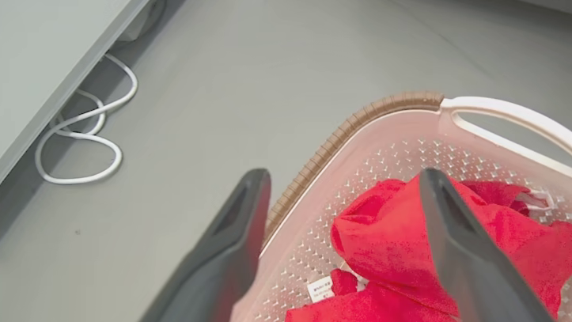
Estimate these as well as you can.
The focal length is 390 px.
> The spot at (409, 125) vs the spot at (182, 290): is the first one nearer the camera? Reply YES or NO.
NO
> Could you estimate how far the spot at (5, 110) is from the camera? Answer in inches.
~20.6 inches
> whats closer to the camera the spot at (114, 24) or the spot at (403, 260)
the spot at (403, 260)
> Tell me the distance from the viewpoint to the spot at (277, 99). Answer in inches.
~20.5 inches
> How far away does the spot at (322, 19) sit from the point where this was shot? Answer in inches.
~21.6 inches
